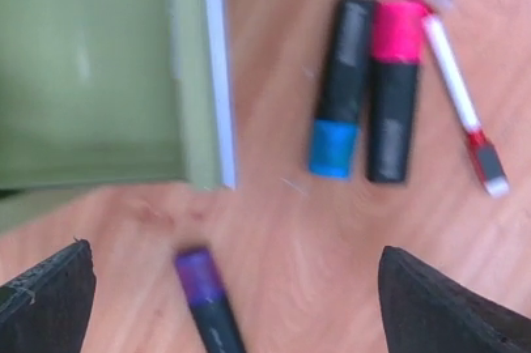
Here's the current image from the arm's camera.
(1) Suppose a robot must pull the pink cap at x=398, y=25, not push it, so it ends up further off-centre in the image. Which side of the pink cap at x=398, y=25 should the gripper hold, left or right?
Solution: right
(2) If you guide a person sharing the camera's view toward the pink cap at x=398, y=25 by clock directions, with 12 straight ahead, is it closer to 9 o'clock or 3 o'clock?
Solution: 3 o'clock
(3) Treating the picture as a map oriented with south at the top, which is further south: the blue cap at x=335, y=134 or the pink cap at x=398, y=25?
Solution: the pink cap
